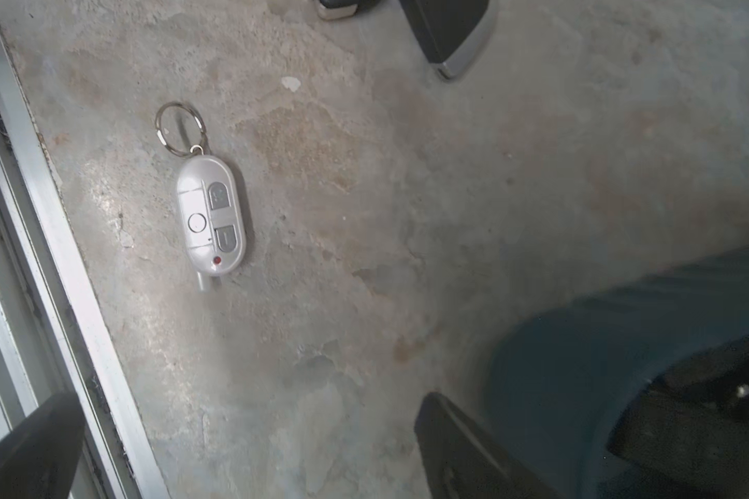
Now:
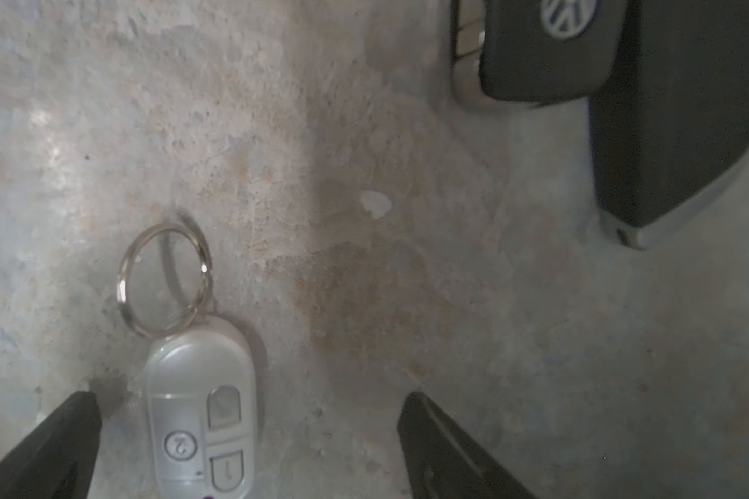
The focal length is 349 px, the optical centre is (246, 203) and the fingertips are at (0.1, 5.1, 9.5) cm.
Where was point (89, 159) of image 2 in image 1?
[139, 83]
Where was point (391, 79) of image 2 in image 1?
[285, 17]
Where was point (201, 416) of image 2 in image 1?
[205, 201]
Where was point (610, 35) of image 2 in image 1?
out of view
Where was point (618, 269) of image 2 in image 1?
[459, 100]
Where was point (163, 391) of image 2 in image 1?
[183, 189]
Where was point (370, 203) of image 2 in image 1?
[288, 83]
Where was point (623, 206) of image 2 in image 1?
[431, 54]
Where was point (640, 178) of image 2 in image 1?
[430, 35]
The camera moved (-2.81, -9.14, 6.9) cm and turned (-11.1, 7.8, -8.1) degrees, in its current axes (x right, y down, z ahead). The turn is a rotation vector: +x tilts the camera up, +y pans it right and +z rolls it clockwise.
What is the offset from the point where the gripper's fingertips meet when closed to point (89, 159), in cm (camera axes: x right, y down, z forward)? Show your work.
Match in image 1: (139, 83)
Lens distortion: small
With the camera's turn undone = (139, 83) rotated by (11.1, -7.8, 8.1) degrees = (97, -29)
Parallax in y = -29 - 159 = -188 px
Pixels from centre = -29 - 203 = -232 px
Depth = (focal length × move down - pixels from centre × move ahead) / parallax = (349 × (-9.14) - (-232) × 6.9) / (-188) = (-3189.86 - (-1600.8)) / (-188) = -1589.06 / (-188) = 8.5 cm
Right of the camera = (x - centre x) × depth / focal length = (89 - 246) × 8.5 / 349 = -3.8 cm
Down from the camera = (y - centre y) × depth / focal length = (159 - 203) × 8.5 / 349 = -1.1 cm
From the fingertips = (right, down, depth) - fingertips = (-3.8, -1.1, 8.5) - (0.1, 5.1, 9.5) = (-3.9, -6.2, -1.0) cm
Between the fingers? no
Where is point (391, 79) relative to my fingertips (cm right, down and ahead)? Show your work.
Match in image 1: (285, 17)
Lens distortion: small, but non-square pixels can throw off triangulation
Estimated depth ≈ 9.7 cm
Right of the camera ≈ 4.0 cm
Down from the camera ≈ -3.2 cm
From the fingertips = (right, down, depth) - fingertips = (4.0, -3.2, 9.7) - (0.1, 5.1, 9.5) = (3.9, -8.3, 0.2) cm
Between the fingers? no
